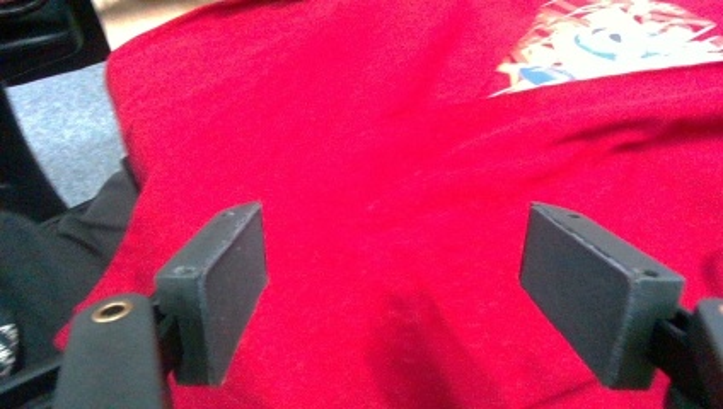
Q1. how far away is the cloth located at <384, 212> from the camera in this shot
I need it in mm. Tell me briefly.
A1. About 171mm from the camera.

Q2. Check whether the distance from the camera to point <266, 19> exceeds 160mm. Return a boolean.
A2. True

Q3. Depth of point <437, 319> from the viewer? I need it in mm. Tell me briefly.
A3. About 142mm.

